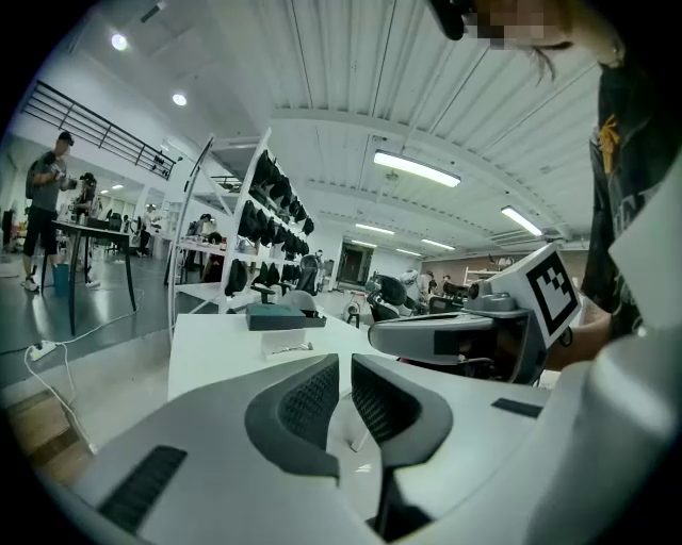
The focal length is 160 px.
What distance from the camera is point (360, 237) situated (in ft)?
14.66

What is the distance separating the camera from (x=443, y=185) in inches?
94.29

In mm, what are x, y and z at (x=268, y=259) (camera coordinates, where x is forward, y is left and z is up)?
(1540, 773, 163)

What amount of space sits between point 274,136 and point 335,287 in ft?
12.24

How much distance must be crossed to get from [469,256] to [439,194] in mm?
2372

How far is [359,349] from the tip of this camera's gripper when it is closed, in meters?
0.59

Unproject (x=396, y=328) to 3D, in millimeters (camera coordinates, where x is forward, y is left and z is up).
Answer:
(124, -43, -43)

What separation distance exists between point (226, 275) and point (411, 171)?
7.723 feet

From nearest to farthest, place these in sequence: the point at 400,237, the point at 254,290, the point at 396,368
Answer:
the point at 396,368
the point at 254,290
the point at 400,237

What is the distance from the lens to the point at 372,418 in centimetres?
7.7

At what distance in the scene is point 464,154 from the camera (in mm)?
1465

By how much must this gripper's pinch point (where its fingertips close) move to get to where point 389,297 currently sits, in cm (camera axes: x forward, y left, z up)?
(86.2, -27.1, -8.5)

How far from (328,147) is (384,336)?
2.92m

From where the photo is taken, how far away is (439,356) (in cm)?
10.4

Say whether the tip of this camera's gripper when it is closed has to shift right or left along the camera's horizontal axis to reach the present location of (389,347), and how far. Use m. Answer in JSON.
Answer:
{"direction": "right", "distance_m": 0.029}

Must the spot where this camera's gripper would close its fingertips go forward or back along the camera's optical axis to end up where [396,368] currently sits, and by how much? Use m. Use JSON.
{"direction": "back", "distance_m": 0.032}

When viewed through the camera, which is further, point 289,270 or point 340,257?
point 340,257

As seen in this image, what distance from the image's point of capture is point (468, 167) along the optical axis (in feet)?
5.19

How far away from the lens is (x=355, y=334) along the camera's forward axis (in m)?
0.79

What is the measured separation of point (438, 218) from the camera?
135.49 inches

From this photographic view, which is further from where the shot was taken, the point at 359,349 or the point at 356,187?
the point at 356,187

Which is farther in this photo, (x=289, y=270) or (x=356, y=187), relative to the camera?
(x=356, y=187)

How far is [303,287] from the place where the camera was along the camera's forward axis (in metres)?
1.67

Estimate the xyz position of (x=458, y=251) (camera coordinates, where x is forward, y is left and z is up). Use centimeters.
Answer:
(424.3, -343.9, 71.0)

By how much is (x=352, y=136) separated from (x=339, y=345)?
8.344 feet

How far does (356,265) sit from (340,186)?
2.15m

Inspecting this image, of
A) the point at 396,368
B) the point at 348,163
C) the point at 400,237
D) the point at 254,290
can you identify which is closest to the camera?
the point at 396,368
